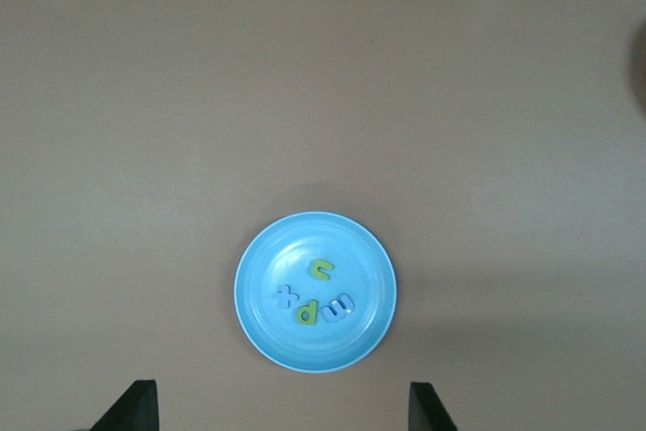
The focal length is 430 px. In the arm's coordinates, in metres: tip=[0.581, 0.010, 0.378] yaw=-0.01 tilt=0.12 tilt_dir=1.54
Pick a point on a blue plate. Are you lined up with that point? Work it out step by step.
Blue plate: at (314, 278)
Where the gripper would land: (302, 302)
Offset right in the picture ~ 0.016 m
Offset up in the picture ~ 0.030 m
Picture right, in the arm's axes = (cos(yaw), sin(yaw)) = (cos(-0.01), sin(-0.01)) = (1.000, -0.010)
Picture up, in the arm's axes = (-sin(yaw), cos(yaw)) = (0.010, 1.000)
Move = offset right * picture right + offset up * picture up = 0.016 * (1.000, -0.010) + 0.030 * (0.010, 1.000) = (0.016, 0.030) m
Goal = tip + move = (0.581, 0.010) + (0.016, 0.030) = (0.597, 0.040) m
Length of the move = sqrt(0.016**2 + 0.030**2) = 0.034 m
Lined up (within 0.02 m)? 0.034 >= 0.02, so no
